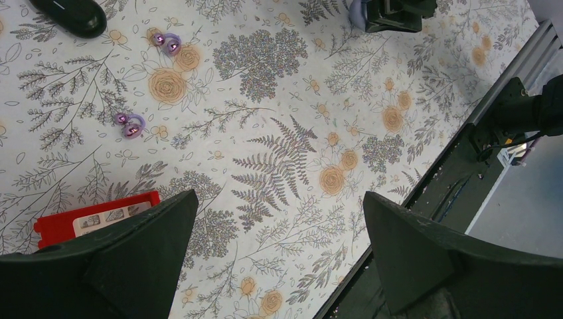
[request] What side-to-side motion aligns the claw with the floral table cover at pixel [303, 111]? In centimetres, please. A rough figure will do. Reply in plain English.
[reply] The left/right displacement of the floral table cover at pixel [303, 111] relative to the tool tip is 3cm right.
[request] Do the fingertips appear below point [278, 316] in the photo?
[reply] No.
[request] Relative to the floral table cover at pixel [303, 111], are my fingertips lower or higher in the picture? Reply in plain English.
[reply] The fingertips are lower in the picture.
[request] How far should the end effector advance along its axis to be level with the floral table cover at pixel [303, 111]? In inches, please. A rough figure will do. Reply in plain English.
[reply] The gripper's remaining advance to be level with the floral table cover at pixel [303, 111] is 9in.
